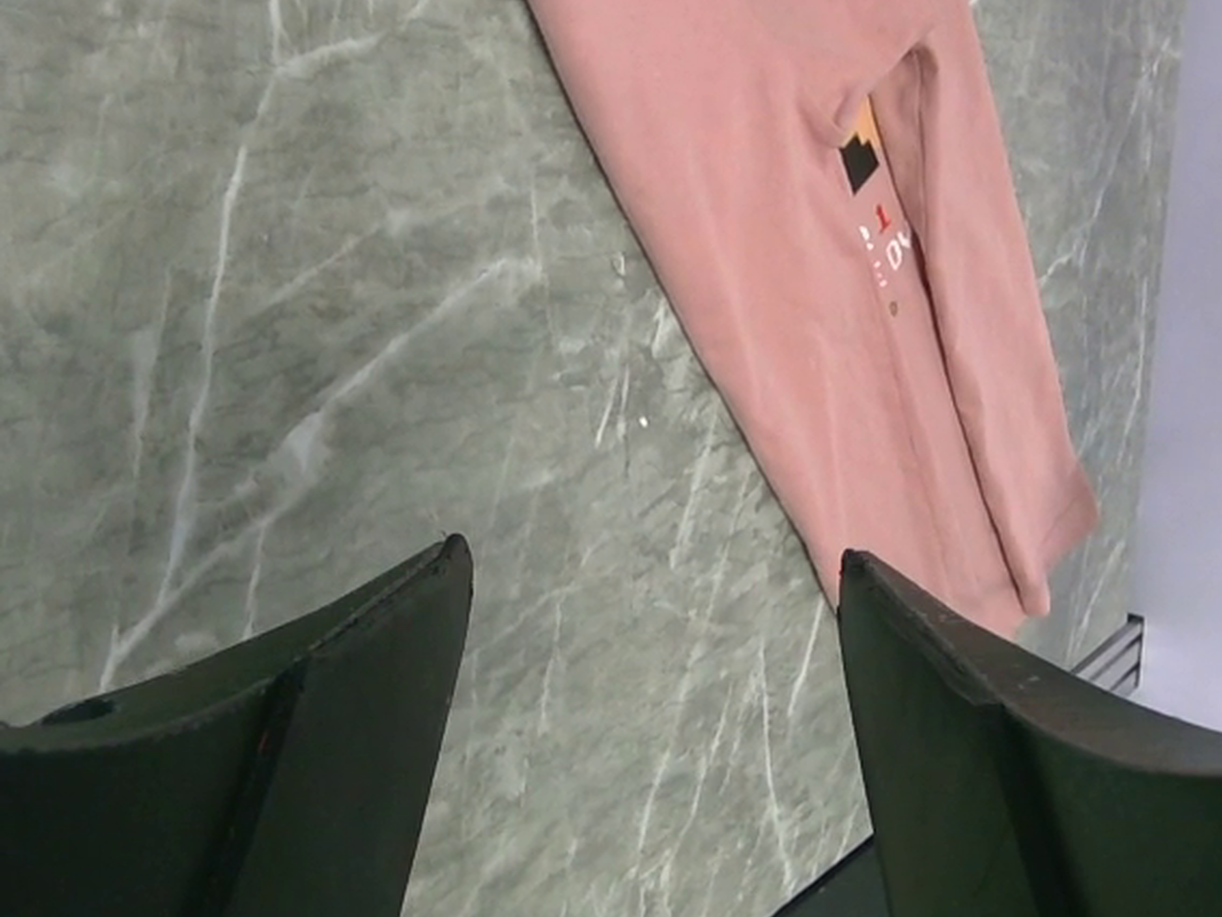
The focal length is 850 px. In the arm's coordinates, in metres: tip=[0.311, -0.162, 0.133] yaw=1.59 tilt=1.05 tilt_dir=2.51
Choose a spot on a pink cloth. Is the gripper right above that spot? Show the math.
Pink cloth: at (891, 392)
Spot straight below the gripper: (352, 488)
Offset right in the image ≈ 0.273 m
Offset up in the image ≈ 0.022 m
Image right, in the arm's axes = (cos(yaw), sin(yaw)) = (cos(1.59), sin(1.59)) = (-0.019, 1.000)
Image up, in the arm's axes = (-sin(yaw), cos(yaw)) = (-1.000, -0.019)
Move = offset right * image right + offset up * image up = 0.273 * (-0.019, 1.000) + 0.022 * (-1.000, -0.019) = (-0.027, 0.273) m
New position = tip + move = (0.311, -0.162) + (-0.027, 0.273) = (0.284, 0.111) m
Length of the move = sqrt((-0.027)^2 + 0.273^2) = 0.274 m
Lined up (within 0.02 m)? 0.274 >= 0.02, so no
